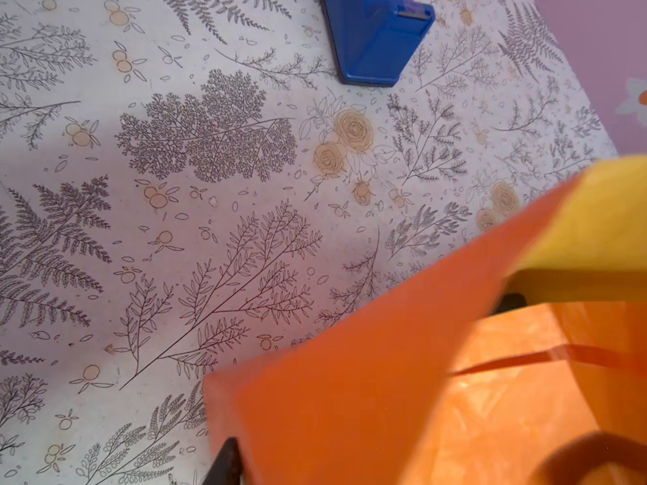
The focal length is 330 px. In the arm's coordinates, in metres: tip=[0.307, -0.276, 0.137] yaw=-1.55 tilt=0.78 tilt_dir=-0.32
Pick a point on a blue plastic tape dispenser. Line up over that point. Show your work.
Blue plastic tape dispenser: pixel (380, 26)
Spot straight below the gripper: (218, 404)
Gap right in the picture: about 0.104 m
Gap up in the picture: about 0.257 m
Picture right, in the arm's axes = (cos(yaw), sin(yaw)) = (cos(-1.55), sin(-1.55)) = (0.021, -1.000)
Picture up, in the arm's axes = (-sin(yaw), cos(yaw)) = (1.000, 0.021)
Move = gap right * picture right + gap up * picture up = 0.104 * (0.021, -1.000) + 0.257 * (1.000, 0.021) = (0.259, -0.099) m
Target = tip + move = (0.307, -0.276) + (0.259, -0.099) = (0.566, -0.375) m
Distance to move = sqrt(0.259^2 + (-0.099)^2) = 0.277 m
Lined up already (within 0.02 m)? 0.277 >= 0.02, so no
